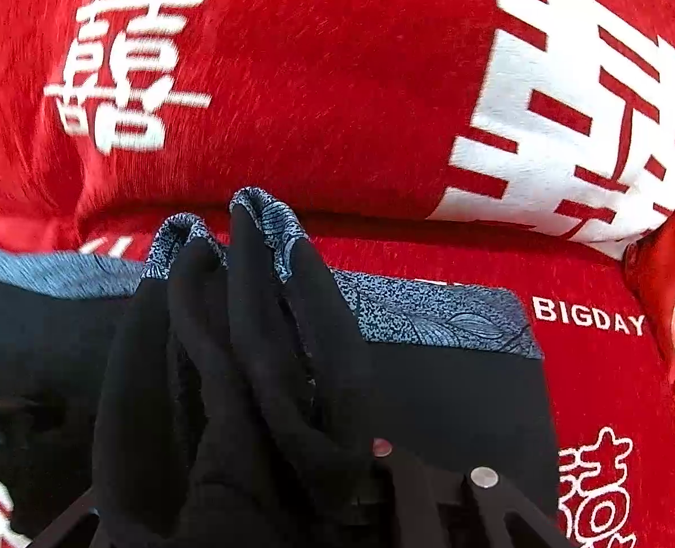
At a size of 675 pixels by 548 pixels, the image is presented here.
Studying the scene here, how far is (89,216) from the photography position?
0.874 ft

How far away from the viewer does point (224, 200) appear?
27.0cm

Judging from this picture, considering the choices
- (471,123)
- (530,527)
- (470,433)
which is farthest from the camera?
(471,123)

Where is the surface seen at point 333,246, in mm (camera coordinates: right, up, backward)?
(-3, 23, -285)

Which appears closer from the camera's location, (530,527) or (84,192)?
(530,527)

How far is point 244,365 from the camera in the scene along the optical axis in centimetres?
9.3

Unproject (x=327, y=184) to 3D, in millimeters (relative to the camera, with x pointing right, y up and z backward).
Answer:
(-7, 69, -265)

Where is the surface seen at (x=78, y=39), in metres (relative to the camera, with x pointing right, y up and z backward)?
(-0.201, 0.198, -0.175)

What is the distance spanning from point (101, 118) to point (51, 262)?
0.396ft

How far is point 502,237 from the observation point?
31.8cm

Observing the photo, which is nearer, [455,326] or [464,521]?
[464,521]

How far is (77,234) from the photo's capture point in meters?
0.274

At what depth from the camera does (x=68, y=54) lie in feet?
0.593

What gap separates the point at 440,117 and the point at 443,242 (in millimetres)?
115

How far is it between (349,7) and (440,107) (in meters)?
0.096

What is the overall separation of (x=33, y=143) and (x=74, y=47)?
10.3 cm

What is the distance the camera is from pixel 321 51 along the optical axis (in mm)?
200

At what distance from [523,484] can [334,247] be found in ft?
0.722

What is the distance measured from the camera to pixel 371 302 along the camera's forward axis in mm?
191

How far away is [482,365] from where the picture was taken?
0.184 meters

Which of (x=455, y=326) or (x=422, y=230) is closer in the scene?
(x=455, y=326)

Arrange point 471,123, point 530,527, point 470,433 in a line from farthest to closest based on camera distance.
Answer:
point 471,123 > point 470,433 > point 530,527

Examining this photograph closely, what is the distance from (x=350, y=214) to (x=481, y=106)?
146 mm
